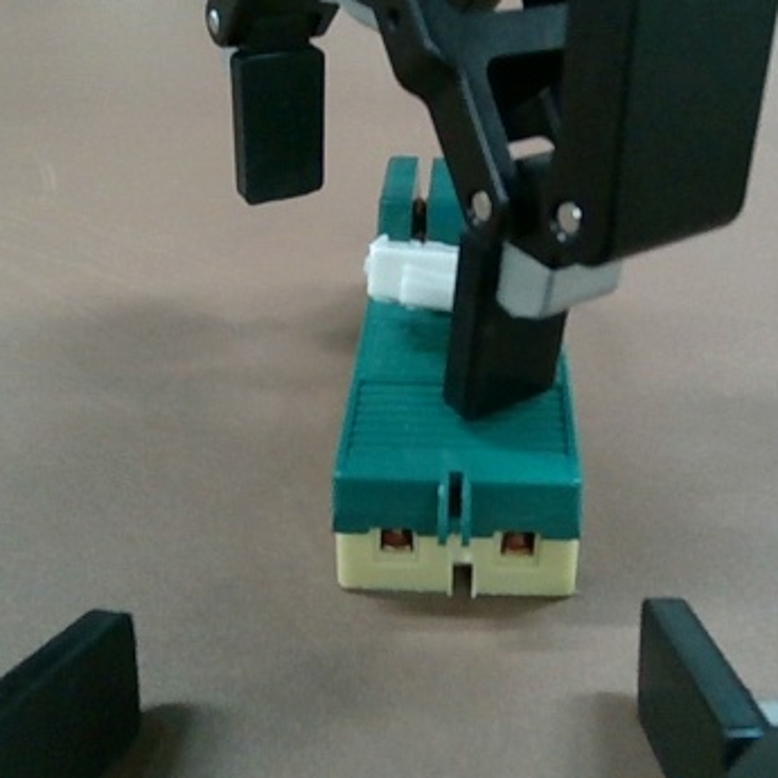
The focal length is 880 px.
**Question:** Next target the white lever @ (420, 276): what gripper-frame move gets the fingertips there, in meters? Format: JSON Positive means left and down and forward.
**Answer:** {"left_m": -0.006, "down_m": -0.069, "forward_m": 0.010}

